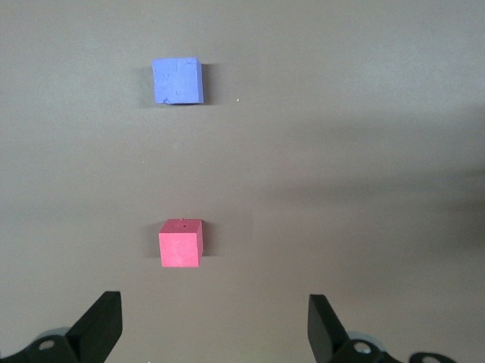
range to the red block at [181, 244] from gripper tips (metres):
0.34
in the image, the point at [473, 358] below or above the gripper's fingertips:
below
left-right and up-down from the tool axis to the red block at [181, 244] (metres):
0.07 left and 0.05 down
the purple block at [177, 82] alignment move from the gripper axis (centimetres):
7 left and 19 up
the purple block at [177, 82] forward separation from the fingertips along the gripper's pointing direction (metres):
0.29
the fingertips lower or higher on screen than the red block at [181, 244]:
lower
